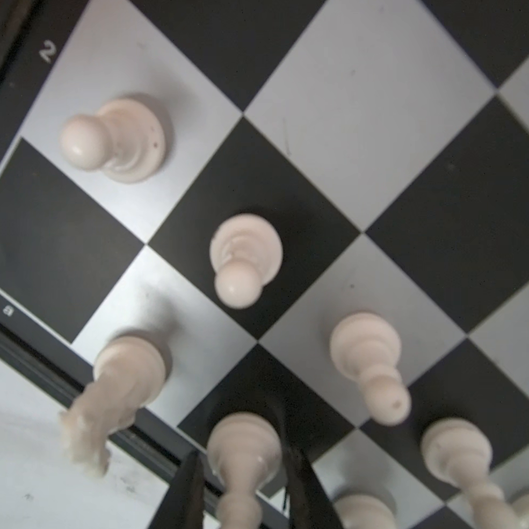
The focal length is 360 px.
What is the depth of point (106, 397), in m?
0.075
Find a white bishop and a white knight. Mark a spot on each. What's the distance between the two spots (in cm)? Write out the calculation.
White bishop: pixel (242, 464), depth ≈ 8.7 cm
White knight: pixel (118, 386), depth ≈ 8.0 cm
Offset in the image plane ≈ 3.4 cm
Depth offset = 8.7 - 8.0 = 0.7 cm
Straight-line distance = √(offset in the image plane² + depth offset²) = √(3.4² + 0.7²) = 3.5 cm
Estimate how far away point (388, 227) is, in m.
0.080
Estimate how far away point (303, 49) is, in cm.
7.1
